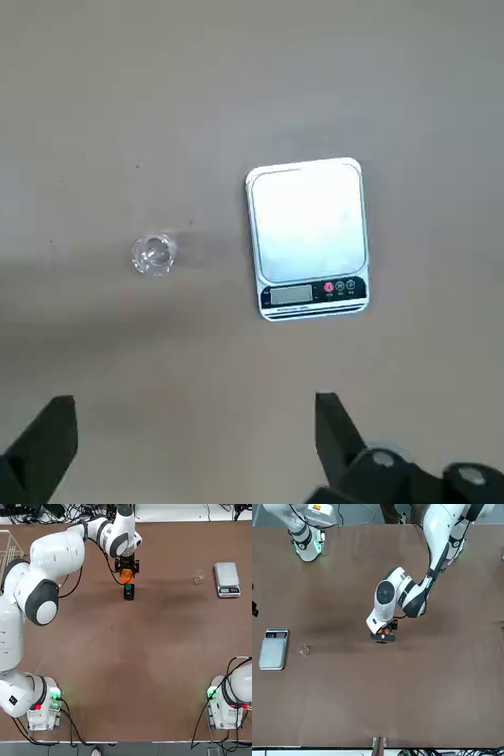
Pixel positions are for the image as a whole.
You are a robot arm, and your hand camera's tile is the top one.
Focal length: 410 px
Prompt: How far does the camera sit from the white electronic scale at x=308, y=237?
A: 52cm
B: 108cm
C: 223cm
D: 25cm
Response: A

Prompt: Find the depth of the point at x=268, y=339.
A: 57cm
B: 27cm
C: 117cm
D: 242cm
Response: A

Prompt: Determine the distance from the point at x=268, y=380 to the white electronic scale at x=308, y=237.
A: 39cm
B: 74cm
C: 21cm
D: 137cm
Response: C

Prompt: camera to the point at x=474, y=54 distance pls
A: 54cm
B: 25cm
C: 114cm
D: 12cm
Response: A

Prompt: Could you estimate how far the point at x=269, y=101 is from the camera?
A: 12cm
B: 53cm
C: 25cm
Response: B

